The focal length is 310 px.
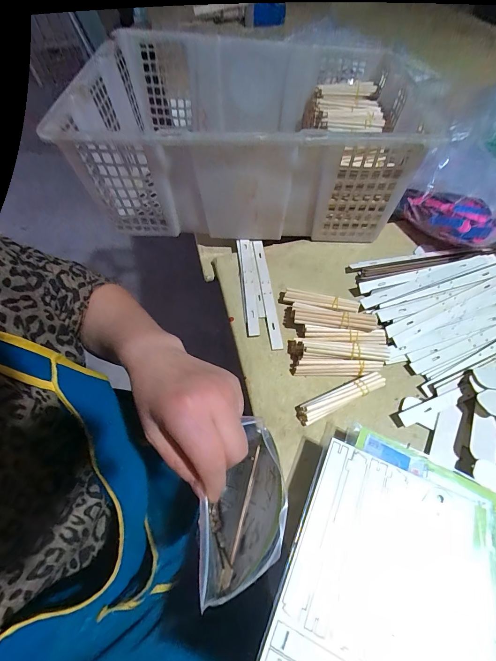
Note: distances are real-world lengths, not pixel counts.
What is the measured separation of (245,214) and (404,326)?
0.855 ft

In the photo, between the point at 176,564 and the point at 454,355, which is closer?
the point at 454,355

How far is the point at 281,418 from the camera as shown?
355mm

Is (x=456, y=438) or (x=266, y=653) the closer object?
(x=266, y=653)

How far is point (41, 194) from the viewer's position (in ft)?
1.481

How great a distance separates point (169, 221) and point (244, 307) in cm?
17.8

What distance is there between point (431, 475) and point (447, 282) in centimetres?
26.8

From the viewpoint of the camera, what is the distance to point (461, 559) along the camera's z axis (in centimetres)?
26.0

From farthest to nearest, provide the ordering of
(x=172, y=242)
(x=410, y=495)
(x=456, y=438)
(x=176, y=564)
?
(x=172, y=242) → (x=176, y=564) → (x=456, y=438) → (x=410, y=495)

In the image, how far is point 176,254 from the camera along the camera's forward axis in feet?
1.691

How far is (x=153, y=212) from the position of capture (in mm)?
459

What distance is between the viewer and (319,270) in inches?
19.06

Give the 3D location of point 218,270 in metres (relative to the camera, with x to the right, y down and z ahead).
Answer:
(-0.046, -0.093, 0.480)

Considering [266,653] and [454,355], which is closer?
[266,653]

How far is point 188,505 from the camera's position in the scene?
45.8 centimetres

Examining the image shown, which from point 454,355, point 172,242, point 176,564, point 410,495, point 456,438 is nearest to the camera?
point 410,495

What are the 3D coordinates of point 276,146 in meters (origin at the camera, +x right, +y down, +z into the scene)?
(0.032, -0.205, 0.348)

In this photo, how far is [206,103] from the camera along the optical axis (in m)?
0.595

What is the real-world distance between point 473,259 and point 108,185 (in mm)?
526

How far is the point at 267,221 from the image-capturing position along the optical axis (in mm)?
462

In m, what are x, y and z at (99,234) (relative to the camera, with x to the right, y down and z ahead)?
(-0.237, -0.153, 0.498)

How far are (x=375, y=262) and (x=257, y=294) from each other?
186mm

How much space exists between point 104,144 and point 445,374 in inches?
19.20
